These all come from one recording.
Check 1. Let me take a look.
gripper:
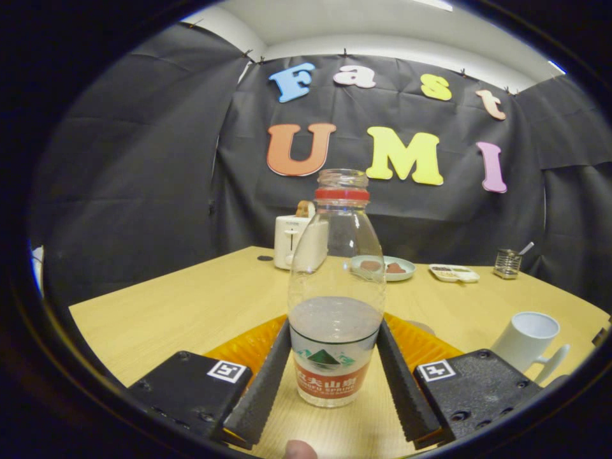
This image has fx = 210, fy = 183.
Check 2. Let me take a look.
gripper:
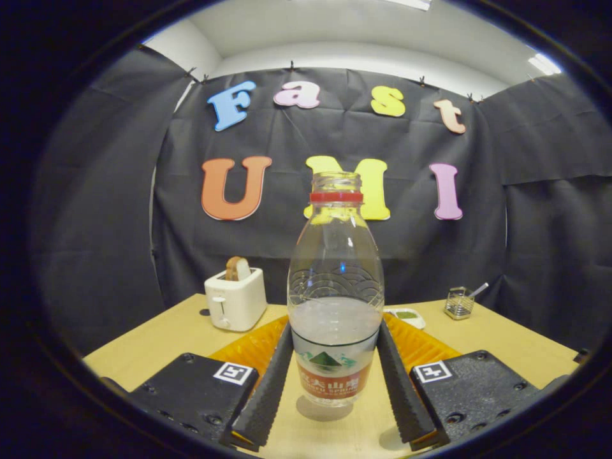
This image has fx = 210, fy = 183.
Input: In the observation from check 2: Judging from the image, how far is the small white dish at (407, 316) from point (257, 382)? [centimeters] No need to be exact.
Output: 63
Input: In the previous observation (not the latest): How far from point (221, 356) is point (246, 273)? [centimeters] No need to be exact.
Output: 44
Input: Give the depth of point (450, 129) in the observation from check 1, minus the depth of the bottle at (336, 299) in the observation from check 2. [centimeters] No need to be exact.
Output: 63
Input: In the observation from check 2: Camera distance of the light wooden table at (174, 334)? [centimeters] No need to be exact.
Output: 42
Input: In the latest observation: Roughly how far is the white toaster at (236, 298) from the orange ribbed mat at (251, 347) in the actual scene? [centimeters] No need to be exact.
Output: 44
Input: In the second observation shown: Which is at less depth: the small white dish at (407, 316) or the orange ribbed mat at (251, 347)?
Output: orange ribbed mat
